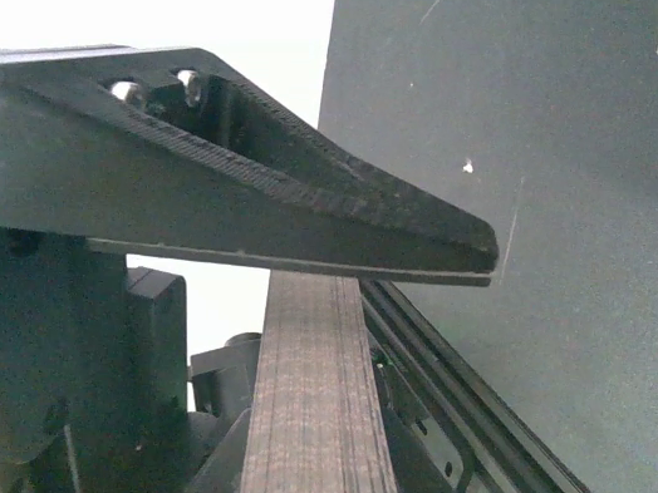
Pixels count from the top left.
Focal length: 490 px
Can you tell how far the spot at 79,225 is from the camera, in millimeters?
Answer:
69 mm
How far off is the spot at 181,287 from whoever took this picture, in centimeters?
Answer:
13.5 cm
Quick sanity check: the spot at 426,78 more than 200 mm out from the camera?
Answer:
yes
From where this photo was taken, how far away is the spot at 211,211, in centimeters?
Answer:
7.0 cm
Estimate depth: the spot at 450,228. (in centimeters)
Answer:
8.1 cm
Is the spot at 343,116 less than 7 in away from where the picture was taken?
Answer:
no
